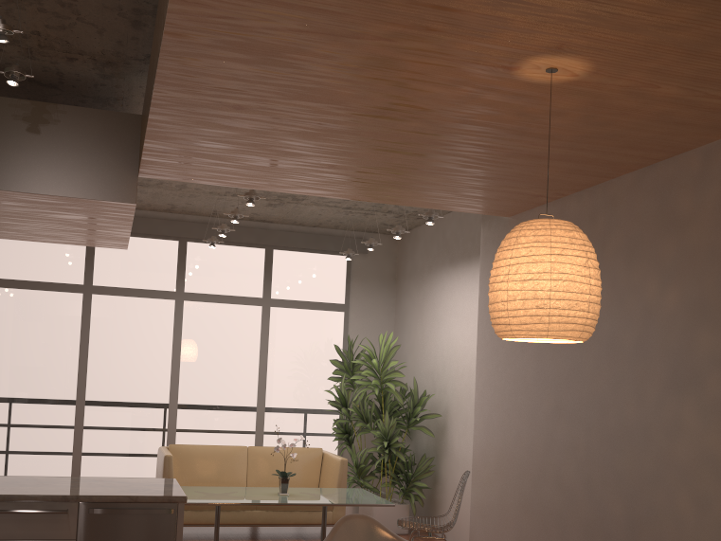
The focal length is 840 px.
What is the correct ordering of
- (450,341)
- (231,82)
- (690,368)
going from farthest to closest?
(450,341) > (690,368) > (231,82)

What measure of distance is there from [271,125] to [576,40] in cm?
164

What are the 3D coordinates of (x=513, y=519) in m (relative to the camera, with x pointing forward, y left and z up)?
(5.56, -1.04, -1.68)

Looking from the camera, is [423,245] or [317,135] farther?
[423,245]

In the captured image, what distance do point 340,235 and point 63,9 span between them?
615 cm

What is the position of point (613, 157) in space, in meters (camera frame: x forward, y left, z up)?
(4.41, -1.31, 0.58)

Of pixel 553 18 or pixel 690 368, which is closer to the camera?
pixel 553 18

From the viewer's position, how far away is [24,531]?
13.9 ft

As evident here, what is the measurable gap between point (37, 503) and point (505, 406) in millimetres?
3137

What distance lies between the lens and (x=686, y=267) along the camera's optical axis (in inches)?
164

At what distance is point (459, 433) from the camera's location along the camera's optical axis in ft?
27.0

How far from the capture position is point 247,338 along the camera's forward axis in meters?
9.82

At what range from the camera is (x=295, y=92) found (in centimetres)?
363

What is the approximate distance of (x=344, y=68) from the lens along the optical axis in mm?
3336

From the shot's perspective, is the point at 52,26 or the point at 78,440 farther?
the point at 78,440

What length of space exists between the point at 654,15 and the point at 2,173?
389cm

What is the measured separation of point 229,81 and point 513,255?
1406mm

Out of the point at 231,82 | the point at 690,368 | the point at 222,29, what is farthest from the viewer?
the point at 690,368

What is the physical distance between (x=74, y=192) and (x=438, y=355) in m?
4.78

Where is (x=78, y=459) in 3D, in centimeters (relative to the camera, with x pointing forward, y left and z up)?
(911, 314, -209)

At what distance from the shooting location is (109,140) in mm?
5293

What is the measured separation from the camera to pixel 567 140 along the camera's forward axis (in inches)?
164

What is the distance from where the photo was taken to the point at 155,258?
962 centimetres
